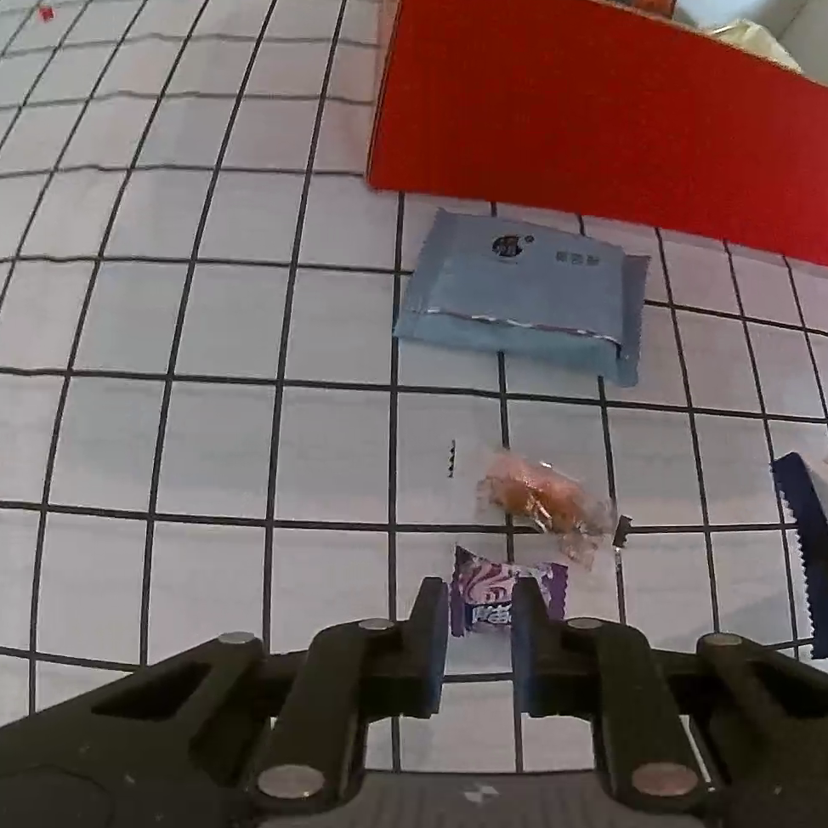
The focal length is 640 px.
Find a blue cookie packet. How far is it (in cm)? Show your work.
Position in the image: (492, 283)
Opposite edges: (416, 270), (640, 318)
Size in pixels = sqrt((640 - 416)^2 + (318 - 270)^2) = 229 px
Actual size ≈ 8.2 cm
Depth = focal length * actual size / size in pixels = 640 * 8.2 / 229 = 22.9 cm
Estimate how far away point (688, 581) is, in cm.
21.5
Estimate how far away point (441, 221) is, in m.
0.233
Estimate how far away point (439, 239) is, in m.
0.229
